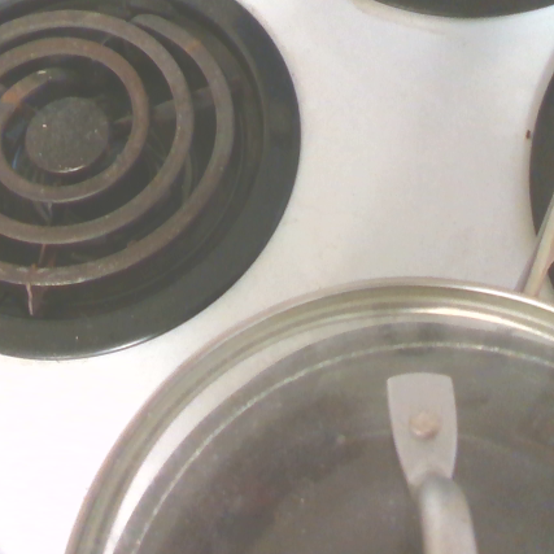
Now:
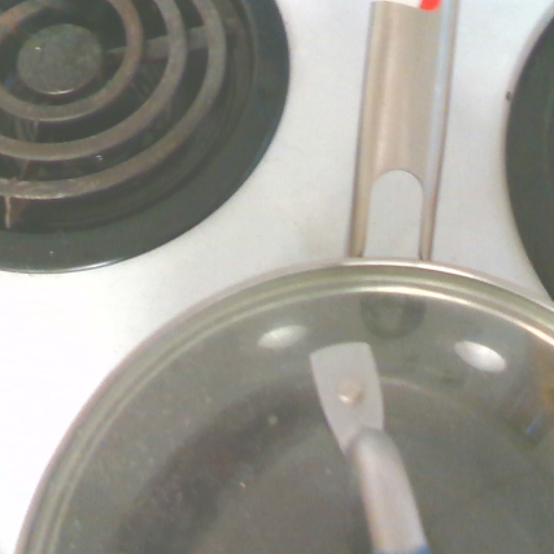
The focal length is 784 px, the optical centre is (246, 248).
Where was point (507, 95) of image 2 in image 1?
[528, 134]
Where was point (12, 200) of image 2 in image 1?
[33, 288]
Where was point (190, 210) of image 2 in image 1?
[211, 283]
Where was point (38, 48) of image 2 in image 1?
[44, 126]
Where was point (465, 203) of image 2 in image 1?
[491, 252]
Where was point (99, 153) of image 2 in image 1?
[115, 232]
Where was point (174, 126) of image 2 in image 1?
[188, 195]
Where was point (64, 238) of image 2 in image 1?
[87, 321]
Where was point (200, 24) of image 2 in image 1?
[205, 84]
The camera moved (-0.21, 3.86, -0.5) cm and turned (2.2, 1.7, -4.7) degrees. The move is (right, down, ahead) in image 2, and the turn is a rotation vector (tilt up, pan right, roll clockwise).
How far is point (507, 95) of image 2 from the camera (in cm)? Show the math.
In image 1: (528, 134)
Lens distortion: small
Without the rotation = (528, 134) rotated by (-2.2, -1.7, 4.7) degrees = (508, 188)
Parallax in y = 188 - 95 = 93 px
Pixels from centre = 188 - 248 = -60 px
Depth = (focal length × move down - pixels from centre × move ahead) / parallax = (784 × 3.86 - (-60) × (-0.5)) / 93 = (3026.24 - 30) / 93 = 2996.24 / 93 = 32.2 cm
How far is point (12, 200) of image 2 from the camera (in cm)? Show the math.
In image 1: (33, 288)
Lens distortion: small
Without the rotation = (33, 288) rotated by (-2.2, -1.7, 4.7) degrees = (3, 300)
Parallax in y = 300 - 200 = 100 px
Pixels from centre = 300 - 248 = 52 px
Depth = (focal length × move down - pixels from centre × move ahead) / parallax = (784 × 3.86 - 52 × (-0.5)) / 100 = (3026.24 - (-26)) / 100 = 3052.24 / 100 = 30.5 cm
